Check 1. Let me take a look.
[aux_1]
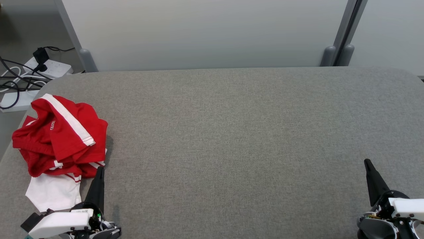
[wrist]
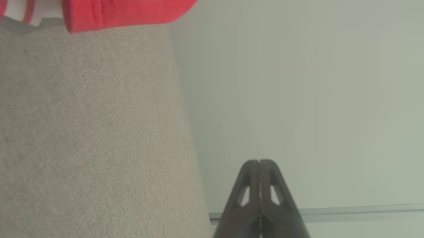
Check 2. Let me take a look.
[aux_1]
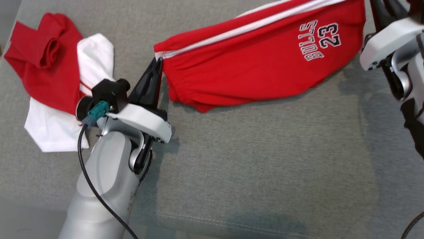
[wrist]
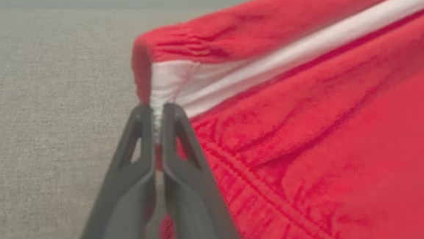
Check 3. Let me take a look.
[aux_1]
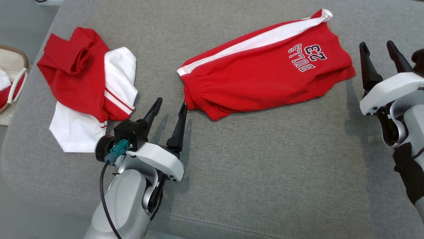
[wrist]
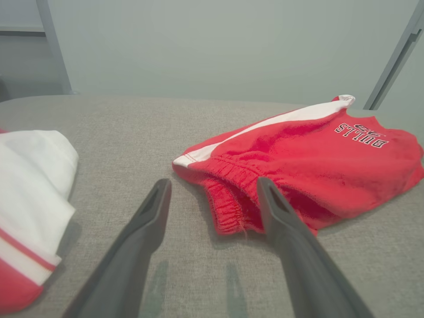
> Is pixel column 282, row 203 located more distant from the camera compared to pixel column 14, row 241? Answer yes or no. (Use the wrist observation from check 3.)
no
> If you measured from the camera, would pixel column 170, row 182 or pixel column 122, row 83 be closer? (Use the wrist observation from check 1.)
pixel column 122, row 83
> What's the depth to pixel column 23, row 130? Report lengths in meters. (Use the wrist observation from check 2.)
0.188
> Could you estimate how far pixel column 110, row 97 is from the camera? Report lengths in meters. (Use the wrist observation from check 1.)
0.256
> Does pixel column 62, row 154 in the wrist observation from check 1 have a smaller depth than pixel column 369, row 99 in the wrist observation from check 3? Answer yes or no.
yes
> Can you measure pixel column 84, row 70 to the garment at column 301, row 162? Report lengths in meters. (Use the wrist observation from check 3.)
0.671
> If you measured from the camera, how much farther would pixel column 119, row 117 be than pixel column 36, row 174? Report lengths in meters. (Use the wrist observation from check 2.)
0.038
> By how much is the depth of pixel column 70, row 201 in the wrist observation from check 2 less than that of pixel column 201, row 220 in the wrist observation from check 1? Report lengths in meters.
0.313
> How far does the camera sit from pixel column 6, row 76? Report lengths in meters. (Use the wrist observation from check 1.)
0.168
